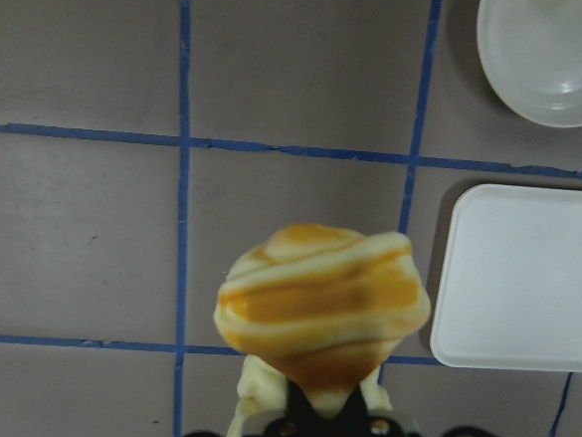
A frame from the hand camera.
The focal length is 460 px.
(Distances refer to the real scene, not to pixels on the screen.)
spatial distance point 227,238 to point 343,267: 379 millimeters
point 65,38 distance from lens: 437 millimeters
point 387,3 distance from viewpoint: 443 millimeters
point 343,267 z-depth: 132 millimeters
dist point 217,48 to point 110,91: 113 millimeters
